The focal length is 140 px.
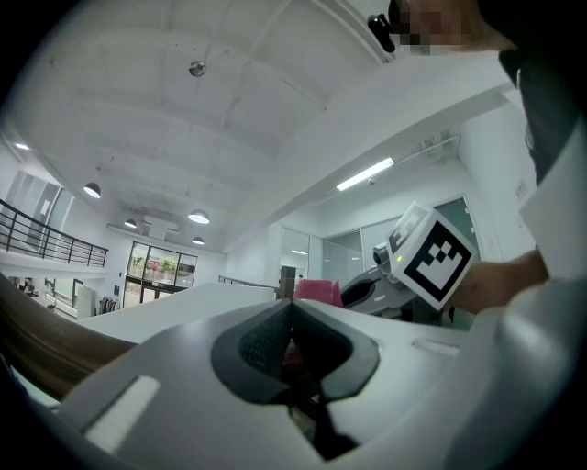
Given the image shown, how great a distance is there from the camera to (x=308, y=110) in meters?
1.702

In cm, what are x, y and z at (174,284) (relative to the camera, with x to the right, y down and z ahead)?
(-492.9, 216.0, 471.9)

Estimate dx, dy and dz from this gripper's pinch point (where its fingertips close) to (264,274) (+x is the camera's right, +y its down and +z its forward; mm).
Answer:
(-483, 713, 2375)

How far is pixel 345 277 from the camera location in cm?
290.4

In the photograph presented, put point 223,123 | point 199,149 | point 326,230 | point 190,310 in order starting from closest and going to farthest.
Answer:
1. point 190,310
2. point 223,123
3. point 199,149
4. point 326,230

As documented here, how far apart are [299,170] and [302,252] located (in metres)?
2.001

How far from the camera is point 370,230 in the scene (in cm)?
265.3

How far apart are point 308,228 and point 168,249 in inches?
237.01

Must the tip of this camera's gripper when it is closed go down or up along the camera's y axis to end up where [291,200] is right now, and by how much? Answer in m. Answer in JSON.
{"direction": "up", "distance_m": 0.475}

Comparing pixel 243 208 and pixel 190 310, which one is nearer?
pixel 190 310

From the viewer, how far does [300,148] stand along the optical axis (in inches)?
74.69

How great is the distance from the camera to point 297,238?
3.316 metres

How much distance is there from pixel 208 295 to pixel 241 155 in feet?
8.811

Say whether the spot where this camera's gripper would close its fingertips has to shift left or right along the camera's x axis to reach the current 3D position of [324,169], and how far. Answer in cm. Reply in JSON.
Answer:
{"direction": "right", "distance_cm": 34.2}

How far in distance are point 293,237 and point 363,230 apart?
159.4 centimetres

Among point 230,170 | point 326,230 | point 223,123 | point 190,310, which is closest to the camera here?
point 190,310

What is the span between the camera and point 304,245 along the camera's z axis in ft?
11.029

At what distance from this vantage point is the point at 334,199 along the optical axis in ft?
11.747

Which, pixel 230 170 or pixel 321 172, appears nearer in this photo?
pixel 321 172

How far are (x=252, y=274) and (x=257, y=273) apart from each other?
0.825ft

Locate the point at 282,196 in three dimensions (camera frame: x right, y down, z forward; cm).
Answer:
(-10.5, -52.8, 194.7)

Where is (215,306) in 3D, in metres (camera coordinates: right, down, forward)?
(-0.731, 0.708, 1.165)

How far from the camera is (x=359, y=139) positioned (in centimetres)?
102.5

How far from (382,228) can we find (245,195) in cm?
348.7

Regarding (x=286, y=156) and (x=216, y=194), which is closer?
(x=286, y=156)

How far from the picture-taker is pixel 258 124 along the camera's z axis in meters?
2.002

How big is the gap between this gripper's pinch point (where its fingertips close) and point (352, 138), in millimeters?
1489
